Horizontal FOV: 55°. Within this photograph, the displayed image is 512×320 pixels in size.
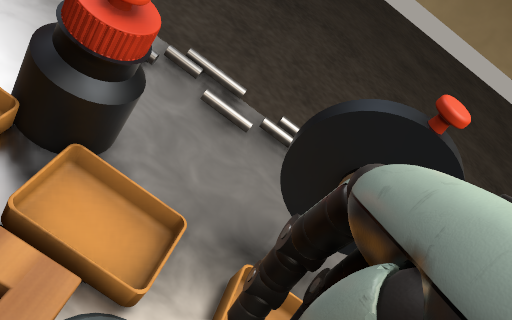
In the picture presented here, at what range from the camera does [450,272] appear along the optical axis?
77 millimetres

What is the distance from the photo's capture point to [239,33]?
2.802m

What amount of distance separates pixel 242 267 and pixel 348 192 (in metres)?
0.300

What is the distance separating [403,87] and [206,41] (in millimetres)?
1865

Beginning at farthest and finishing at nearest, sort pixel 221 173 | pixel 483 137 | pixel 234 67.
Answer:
pixel 483 137, pixel 234 67, pixel 221 173

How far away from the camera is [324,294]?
0.323ft

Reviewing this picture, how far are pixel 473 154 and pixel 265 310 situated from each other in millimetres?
3867

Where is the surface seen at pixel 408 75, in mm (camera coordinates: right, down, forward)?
(1257, -697, 4023)

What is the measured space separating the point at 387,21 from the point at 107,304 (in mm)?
4786

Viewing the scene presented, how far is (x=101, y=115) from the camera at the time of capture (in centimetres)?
40.6

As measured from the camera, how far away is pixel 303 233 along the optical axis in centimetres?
16.4

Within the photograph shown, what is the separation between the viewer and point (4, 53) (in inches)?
18.44

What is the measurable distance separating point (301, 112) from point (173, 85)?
6.774 feet

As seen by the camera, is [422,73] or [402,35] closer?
[422,73]

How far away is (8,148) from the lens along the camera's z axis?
40.4 cm

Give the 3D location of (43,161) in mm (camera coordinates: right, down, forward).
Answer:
(-181, 1, 415)

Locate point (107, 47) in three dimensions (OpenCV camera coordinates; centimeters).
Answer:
(-11.3, -8.6, 37.2)

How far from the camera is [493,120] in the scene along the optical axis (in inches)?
180.22

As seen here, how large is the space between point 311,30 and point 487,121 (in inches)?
81.17

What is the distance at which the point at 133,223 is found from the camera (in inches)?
16.63

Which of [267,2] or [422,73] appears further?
[422,73]

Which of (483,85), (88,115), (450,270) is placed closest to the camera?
(450,270)

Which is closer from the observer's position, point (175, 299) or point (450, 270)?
point (450, 270)
